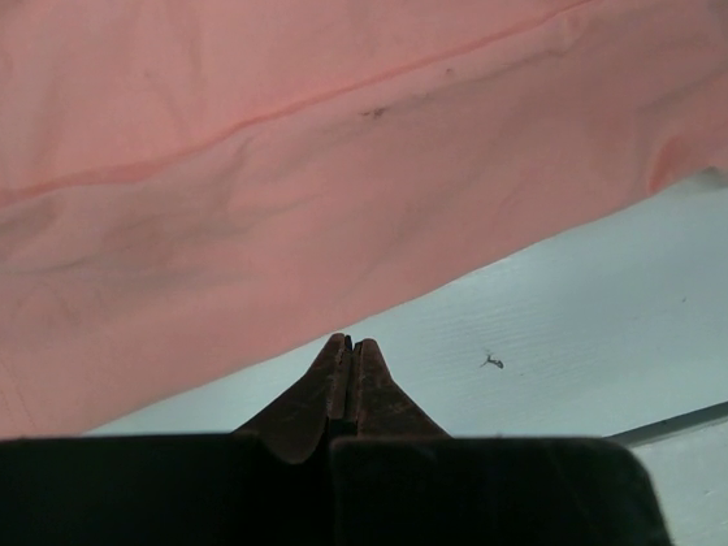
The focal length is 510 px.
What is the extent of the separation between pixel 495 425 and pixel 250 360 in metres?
0.144

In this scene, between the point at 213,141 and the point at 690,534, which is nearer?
the point at 213,141

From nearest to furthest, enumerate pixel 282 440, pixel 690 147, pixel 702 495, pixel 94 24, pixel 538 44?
pixel 282 440
pixel 94 24
pixel 538 44
pixel 690 147
pixel 702 495

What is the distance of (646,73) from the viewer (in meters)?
0.239

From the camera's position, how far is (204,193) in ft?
0.751

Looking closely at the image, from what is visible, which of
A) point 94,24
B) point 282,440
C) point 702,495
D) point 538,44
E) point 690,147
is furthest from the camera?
point 702,495

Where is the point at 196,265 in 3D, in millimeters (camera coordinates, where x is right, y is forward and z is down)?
(-78, 239, -3)

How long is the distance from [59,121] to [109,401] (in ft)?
0.431

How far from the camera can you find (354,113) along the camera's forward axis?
0.227 m

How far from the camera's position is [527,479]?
3.2 cm

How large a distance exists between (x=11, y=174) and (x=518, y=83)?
224 mm

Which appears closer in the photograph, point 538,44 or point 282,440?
point 282,440

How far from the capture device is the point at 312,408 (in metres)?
0.090

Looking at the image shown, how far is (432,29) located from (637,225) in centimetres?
14.7

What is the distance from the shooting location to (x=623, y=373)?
0.291 meters

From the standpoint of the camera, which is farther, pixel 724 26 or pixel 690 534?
pixel 690 534

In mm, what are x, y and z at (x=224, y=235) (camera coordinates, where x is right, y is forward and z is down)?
(-64, 236, -17)

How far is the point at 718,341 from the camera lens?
29.5cm

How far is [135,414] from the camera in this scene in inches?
10.05

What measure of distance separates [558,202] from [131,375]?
8.98 inches

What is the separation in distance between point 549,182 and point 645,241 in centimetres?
6.9

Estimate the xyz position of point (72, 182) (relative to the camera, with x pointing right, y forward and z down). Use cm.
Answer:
(-12.5, 22.2, -3.9)

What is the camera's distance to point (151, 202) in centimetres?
22.8
